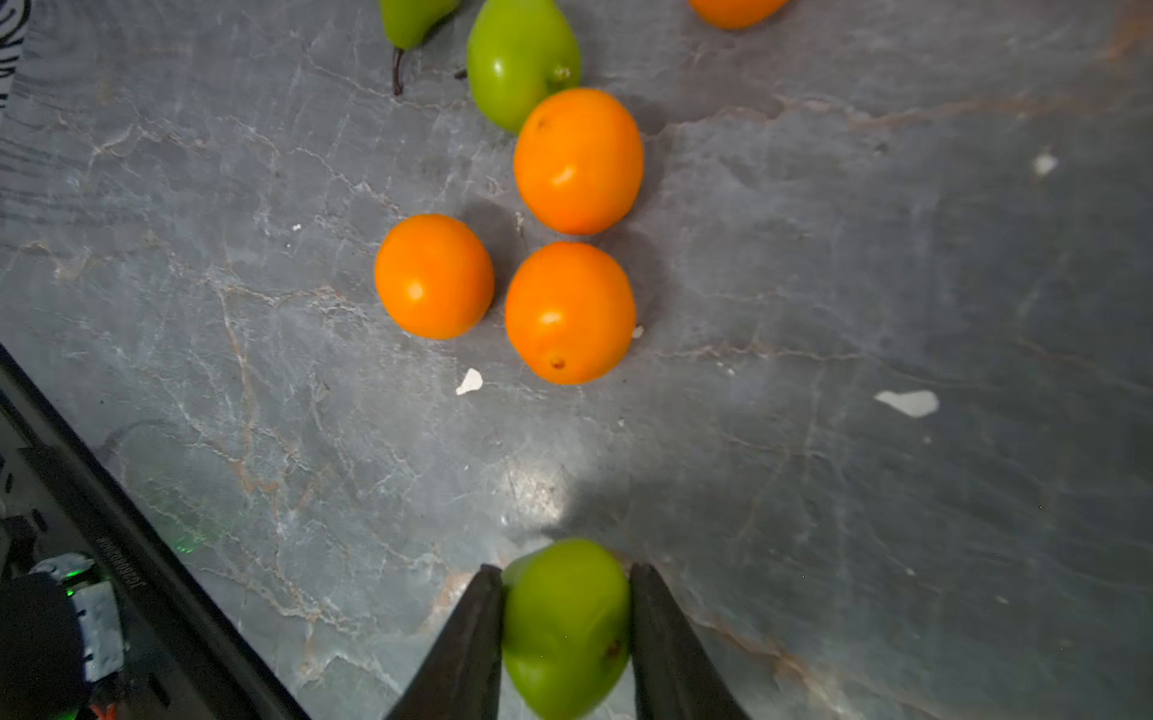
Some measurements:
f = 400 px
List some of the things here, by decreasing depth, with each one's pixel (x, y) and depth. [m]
orange fruit: [434, 276]; 0.104 m
orange fruit: [579, 155]; 0.091 m
orange fruit: [570, 309]; 0.090 m

